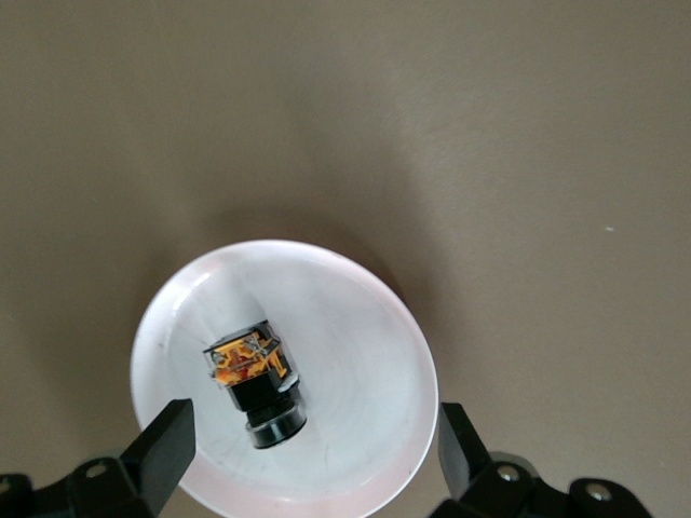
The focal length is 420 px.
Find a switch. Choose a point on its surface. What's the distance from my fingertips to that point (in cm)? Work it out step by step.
Where the fingertips would meet: pixel (320, 412), depth ≈ 16.4 cm
Switch: pixel (253, 379), depth ≈ 22.4 cm
Forward = object depth - fingertip depth = 22.4 - 16.4 = 6.0 cm
Right of the fingertips ≈ -4.0 cm
Down from the fingertips ≈ 0.4 cm
Distance = sqrt(forward^2 + right^2 + down^2) = sqrt(6.0^2 + (-4.0)^2 + 0.4^2) = 7.2 cm
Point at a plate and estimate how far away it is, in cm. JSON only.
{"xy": [313, 458], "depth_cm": 26.0}
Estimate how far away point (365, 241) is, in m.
0.240
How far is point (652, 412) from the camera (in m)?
0.239
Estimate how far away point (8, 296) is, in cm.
27.0
